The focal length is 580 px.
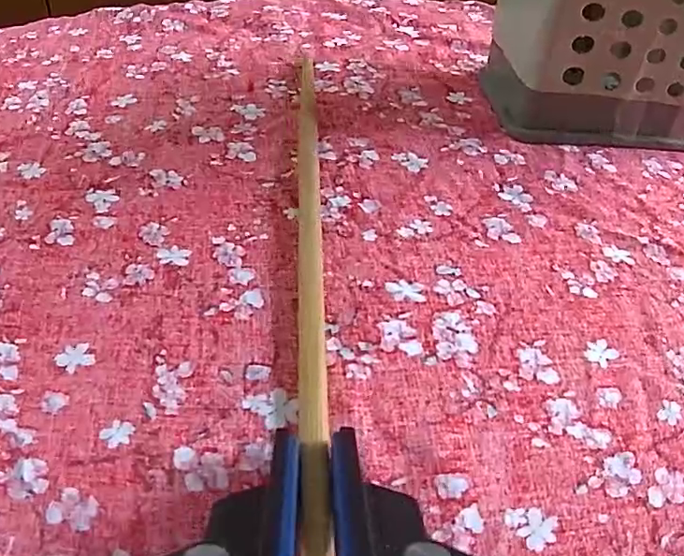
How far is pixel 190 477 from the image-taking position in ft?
0.399

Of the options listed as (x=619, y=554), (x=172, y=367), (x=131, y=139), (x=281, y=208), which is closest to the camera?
(x=619, y=554)

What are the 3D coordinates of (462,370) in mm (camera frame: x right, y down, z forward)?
(31, 24, 145)

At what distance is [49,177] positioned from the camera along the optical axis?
0.191 m

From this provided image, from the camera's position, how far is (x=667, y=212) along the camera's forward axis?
0.646 ft

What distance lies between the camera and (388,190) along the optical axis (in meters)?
0.191

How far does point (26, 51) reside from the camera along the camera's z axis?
0.262 m

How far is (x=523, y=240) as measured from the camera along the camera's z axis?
0.180m

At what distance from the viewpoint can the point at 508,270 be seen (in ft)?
0.558

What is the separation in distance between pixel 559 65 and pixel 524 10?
25 millimetres

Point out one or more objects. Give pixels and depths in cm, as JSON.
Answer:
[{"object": "wooden chopstick", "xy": [311, 280], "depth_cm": 15.6}, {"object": "beige perforated utensil holder", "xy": [653, 8], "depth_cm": 17.5}]

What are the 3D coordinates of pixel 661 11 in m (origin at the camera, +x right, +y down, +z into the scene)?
(0.121, -0.101, 0.176)

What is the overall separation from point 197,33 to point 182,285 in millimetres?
171

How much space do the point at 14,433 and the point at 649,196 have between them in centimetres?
22.9

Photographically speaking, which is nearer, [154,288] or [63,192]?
[154,288]

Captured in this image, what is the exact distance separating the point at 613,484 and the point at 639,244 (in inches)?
3.65

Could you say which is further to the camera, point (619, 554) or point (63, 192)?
point (63, 192)

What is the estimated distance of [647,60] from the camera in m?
0.194
